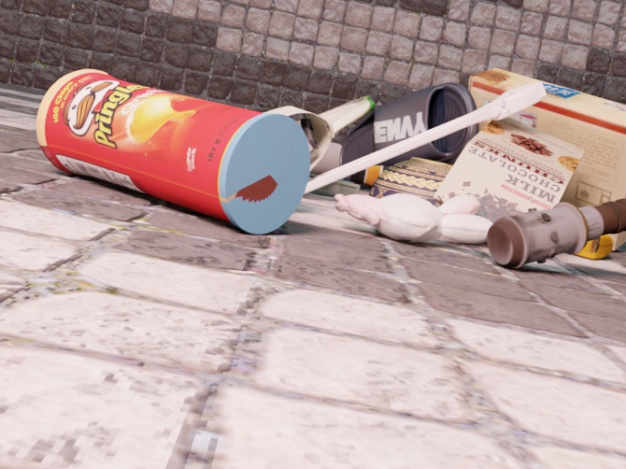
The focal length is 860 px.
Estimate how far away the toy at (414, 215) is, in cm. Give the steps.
Edges: (352, 216), (490, 220)
Actual size across the view ≈ 11.0 cm
Size in pixels = sqrt((490 - 352)^2 + (220 - 216)^2) = 138 px
Distance = focal length * actual size / size in pixels = 860 * 11.0 / 138 = 68.6 cm
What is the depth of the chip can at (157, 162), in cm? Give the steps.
Edges: (42, 98), (306, 188)
Actual size across the view ≈ 20.5 cm
Size in pixels = sqrt((306 - 42)^2 + (188 - 98)^2) = 279 px
Distance = focal length * actual size / size in pixels = 860 * 20.5 / 279 = 63.2 cm
